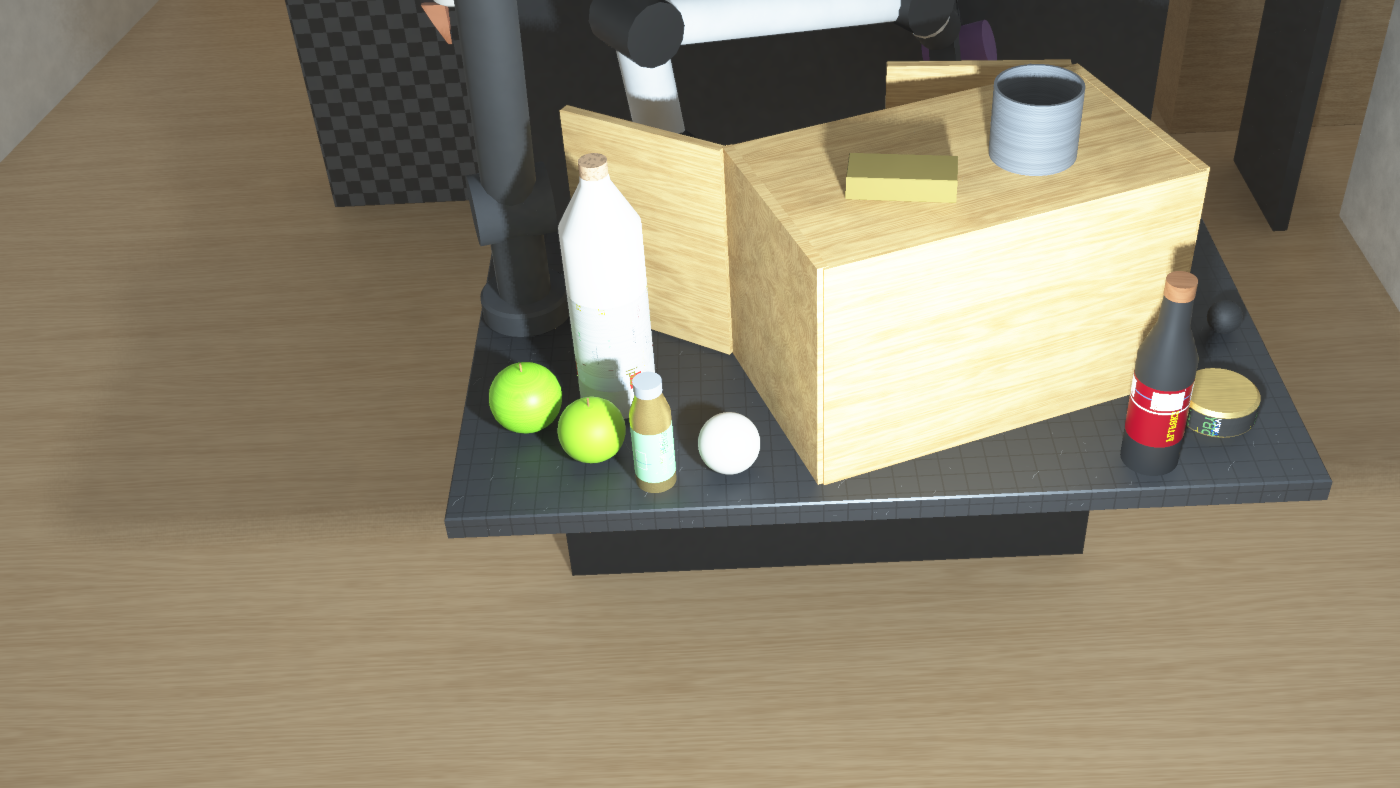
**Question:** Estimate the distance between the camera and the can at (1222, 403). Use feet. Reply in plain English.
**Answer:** By my estimate, the can at (1222, 403) is 5.3 feet from the camera.

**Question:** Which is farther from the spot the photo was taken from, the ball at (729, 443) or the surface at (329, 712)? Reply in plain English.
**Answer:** Seen from the camera, of the ball at (729, 443) and the surface at (329, 712) the further one is the surface at (329, 712).

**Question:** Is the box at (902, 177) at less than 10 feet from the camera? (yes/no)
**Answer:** Yes.

